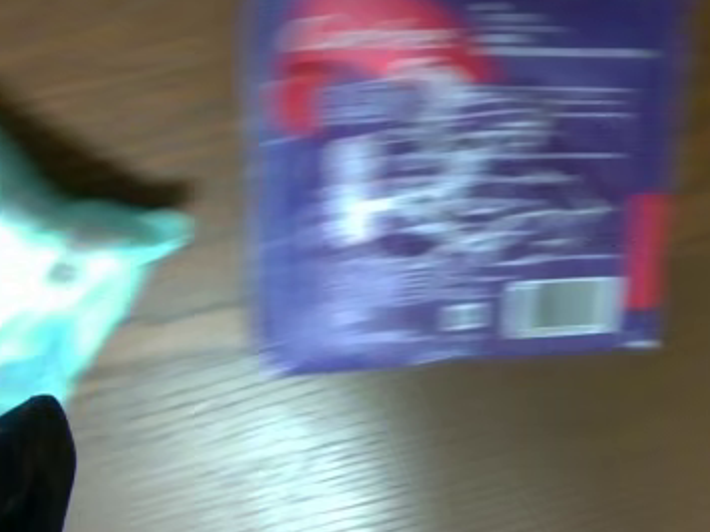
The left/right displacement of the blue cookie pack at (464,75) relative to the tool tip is 0.02 m to the right.
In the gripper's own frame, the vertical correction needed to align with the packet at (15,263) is 0.03 m down.
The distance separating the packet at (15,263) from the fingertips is 0.16 m.
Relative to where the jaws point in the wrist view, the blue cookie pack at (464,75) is 0.03 m up.
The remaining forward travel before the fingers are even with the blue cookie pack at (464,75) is 0.11 m.
